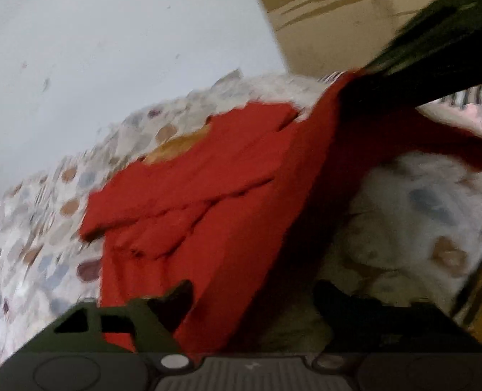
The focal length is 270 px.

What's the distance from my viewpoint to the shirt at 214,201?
11.6 inches
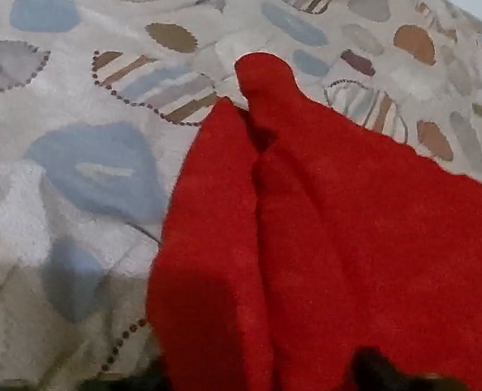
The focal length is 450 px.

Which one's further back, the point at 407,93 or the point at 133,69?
The point at 407,93
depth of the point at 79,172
6.6 inches
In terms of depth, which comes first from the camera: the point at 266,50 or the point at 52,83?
The point at 52,83
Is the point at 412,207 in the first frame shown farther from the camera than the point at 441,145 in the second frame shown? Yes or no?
No
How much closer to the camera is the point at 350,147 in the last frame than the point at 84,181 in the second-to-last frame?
13.8 inches
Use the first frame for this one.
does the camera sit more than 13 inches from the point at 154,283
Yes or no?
No
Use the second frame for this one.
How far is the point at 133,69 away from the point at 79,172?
4.0 inches
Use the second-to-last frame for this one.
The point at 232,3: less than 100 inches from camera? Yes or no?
Yes
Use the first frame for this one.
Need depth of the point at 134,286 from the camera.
8.9 inches
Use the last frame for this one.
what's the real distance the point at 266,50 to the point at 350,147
5.4 inches
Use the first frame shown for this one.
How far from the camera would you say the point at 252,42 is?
57.8 inches
